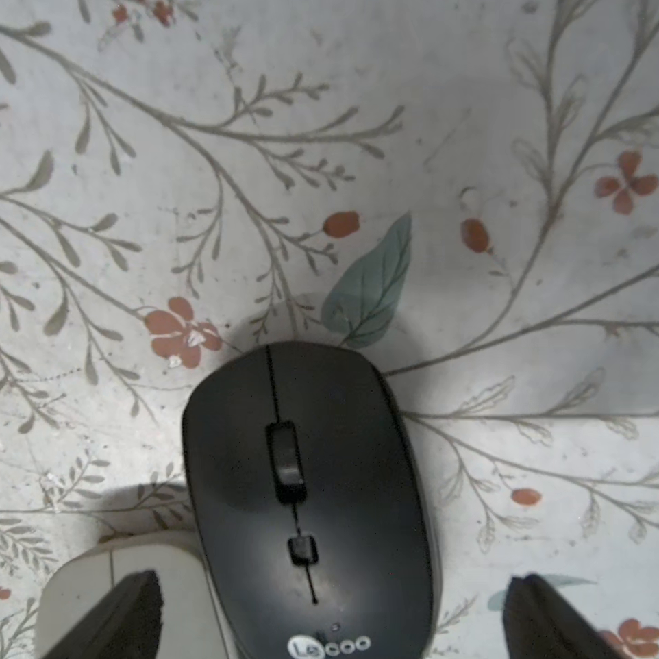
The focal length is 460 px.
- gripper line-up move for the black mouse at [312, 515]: 0.7 cm left; 0.2 cm up
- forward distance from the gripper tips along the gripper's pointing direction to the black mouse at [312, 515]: 1.9 cm
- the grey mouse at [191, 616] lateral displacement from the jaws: 4.3 cm left
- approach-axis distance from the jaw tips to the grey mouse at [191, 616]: 2.4 cm
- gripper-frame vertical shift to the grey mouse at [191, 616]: 4.1 cm down
